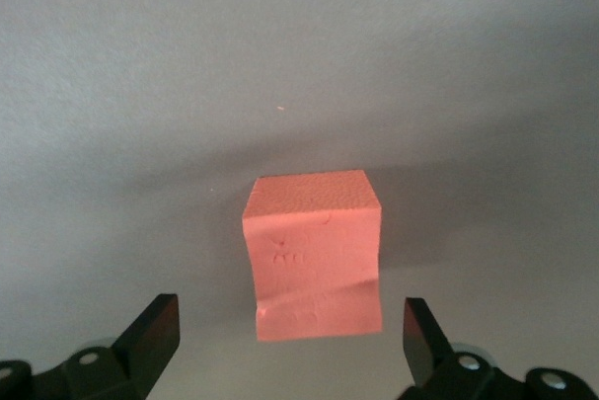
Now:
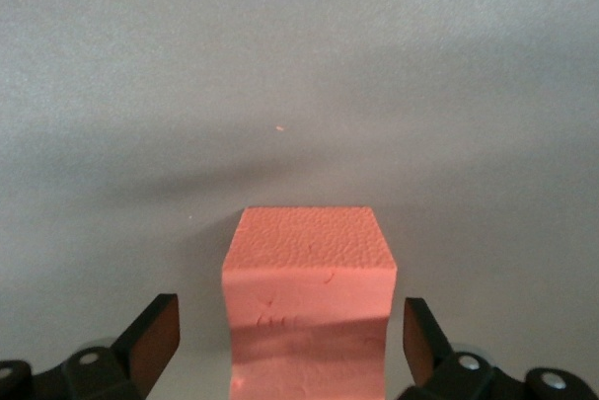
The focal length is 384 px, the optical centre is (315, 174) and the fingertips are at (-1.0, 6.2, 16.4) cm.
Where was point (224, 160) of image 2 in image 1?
[236, 139]
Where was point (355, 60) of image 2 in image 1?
[339, 45]
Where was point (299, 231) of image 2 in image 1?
[303, 190]
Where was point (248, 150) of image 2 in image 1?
[255, 129]
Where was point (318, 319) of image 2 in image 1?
[322, 253]
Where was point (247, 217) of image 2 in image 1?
[259, 184]
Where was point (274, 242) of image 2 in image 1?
[282, 198]
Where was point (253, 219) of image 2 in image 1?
[264, 185]
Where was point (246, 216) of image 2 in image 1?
[258, 183]
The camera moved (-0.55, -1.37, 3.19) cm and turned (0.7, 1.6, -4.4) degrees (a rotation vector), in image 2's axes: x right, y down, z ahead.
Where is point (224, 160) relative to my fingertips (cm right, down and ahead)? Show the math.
Match in image 1: (236, 139)
Lens distortion: small
Without the rotation = (236, 139) rotated by (-0.7, -1.6, 4.4) degrees = (228, 137)
Disparity in y = 137 - 160 = -23 px
Pixels from centre = 137 - 174 = -37 px
Depth = (focal length · move down - pixels from centre · move ahead) / disparity = (384 · (-1.37) - (-37) · 3.19) / (-23) = (-526.08 - (-118.03)) / (-23) = -408.05 / (-23) = 17.7 cm
Right of the camera = (x - centre x) · depth / focal length = (224 - 315) · 17.7 / 384 = -4.2 cm
Down from the camera = (y - centre y) · depth / focal length = (160 - 174) · 17.7 / 384 = -0.6 cm
Offset = (right, down, depth) - fingertips = (-4.2, -0.6, 17.7) - (-1.0, 6.2, 16.4) = (-3.2, -6.8, 1.3) cm
Between the fingers? no
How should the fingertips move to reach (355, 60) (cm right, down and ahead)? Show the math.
Match in image 1: (339, 45)
Lens distortion: small
Without the rotation = (339, 45) rotated by (-0.7, -1.6, 4.4) degrees = (338, 52)
Disparity in x = 338 - 355 = -17 px
Pixels from centre = 338 - 315 = 23 px
Depth = (focal length · move right - pixels from centre · move ahead) / disparity = (384 · (-0.55) - 23 · 3.19) / (-17) = (-211.2 - 73.37) / (-17) = -284.57 / (-17) = 16.7 cm
Right of the camera = (x - centre x) · depth / focal length = (355 - 315) · 16.7 / 384 = 1.7 cm
Down from the camera = (y - centre y) · depth / focal length = (60 - 174) · 16.7 / 384 = -5.0 cm
Offset = (right, down, depth) - fingertips = (1.7, -5.0, 16.7) - (-1.0, 6.2, 16.4) = (2.7, -11.2, 0.3) cm
Between the fingers? no
